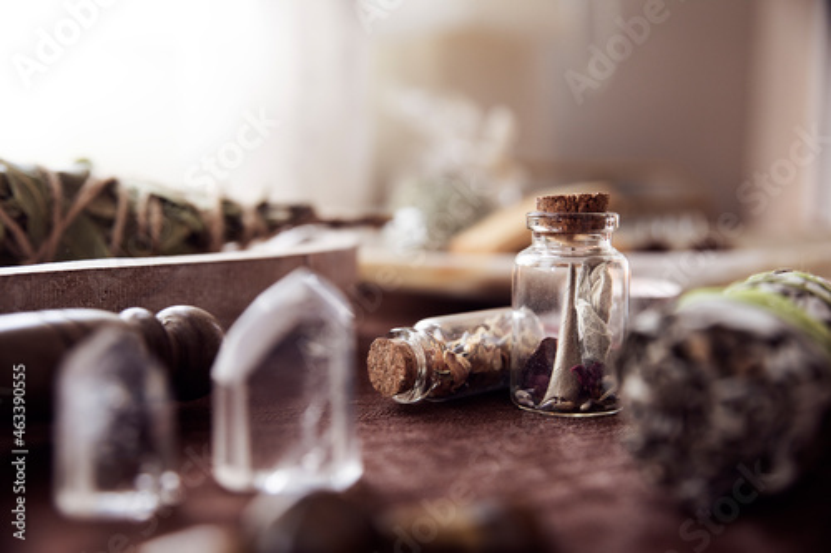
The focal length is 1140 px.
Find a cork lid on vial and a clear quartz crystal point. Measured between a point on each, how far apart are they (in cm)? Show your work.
Cork lid on vial: pixel (577, 210), depth ≈ 22.7 cm
Clear quartz crystal point: pixel (288, 392), depth ≈ 18.7 cm
Difference in the image plane ≈ 6.2 cm
Depth difference = 22.7 - 18.7 = 4.0 cm
Total distance = √(difference in the image plane² + depth difference²) = √(6.2² + 4.0²) = 7.4 cm
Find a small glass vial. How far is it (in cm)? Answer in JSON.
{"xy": [569, 309], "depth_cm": 22.4}
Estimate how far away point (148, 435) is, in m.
0.178
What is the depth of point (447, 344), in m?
0.236
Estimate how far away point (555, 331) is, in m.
0.230
